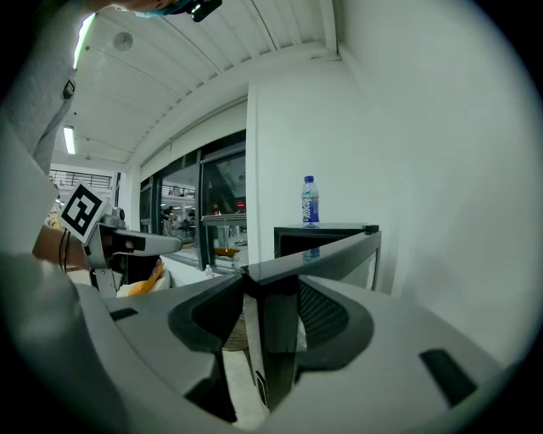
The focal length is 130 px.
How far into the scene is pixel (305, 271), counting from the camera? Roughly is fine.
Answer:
Roughly 11 cm.
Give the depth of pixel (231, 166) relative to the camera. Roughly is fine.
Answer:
I'd say 145 cm.
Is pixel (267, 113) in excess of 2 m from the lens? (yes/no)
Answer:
No
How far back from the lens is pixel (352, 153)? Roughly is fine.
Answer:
It's 72 cm away.
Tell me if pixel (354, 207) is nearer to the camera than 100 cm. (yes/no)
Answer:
Yes
